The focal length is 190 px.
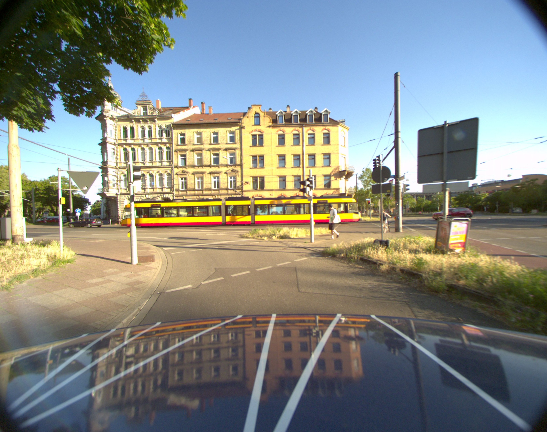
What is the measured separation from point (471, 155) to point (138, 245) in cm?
1432

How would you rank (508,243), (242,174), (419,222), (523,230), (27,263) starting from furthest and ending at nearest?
(242,174) > (419,222) > (523,230) > (508,243) > (27,263)

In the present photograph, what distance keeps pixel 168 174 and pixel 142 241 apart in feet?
73.1

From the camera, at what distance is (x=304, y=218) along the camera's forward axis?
2240 cm

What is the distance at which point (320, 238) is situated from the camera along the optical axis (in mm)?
11010

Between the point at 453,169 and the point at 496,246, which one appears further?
the point at 496,246

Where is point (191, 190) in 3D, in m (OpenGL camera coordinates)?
(-13.20, 4.40, -30.46)

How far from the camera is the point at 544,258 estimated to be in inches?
224

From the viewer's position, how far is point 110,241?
12207 mm

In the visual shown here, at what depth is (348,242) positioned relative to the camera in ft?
31.1

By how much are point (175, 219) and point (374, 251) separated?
885 inches

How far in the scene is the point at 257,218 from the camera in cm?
2252

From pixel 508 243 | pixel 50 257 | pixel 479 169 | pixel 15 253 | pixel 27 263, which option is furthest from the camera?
pixel 508 243

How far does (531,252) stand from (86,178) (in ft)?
48.3

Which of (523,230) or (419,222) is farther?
(419,222)

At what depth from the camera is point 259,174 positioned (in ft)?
99.1

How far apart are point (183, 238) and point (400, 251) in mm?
12339

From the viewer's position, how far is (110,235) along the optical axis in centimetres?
1586

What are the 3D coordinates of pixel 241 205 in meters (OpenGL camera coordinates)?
(-3.84, 1.49, -22.49)

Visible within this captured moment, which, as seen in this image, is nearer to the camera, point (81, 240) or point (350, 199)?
point (81, 240)

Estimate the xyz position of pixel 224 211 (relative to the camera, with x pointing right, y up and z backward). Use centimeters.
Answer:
(-596, 74, -2271)

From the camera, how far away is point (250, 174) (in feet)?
99.2

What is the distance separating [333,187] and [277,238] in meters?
21.8
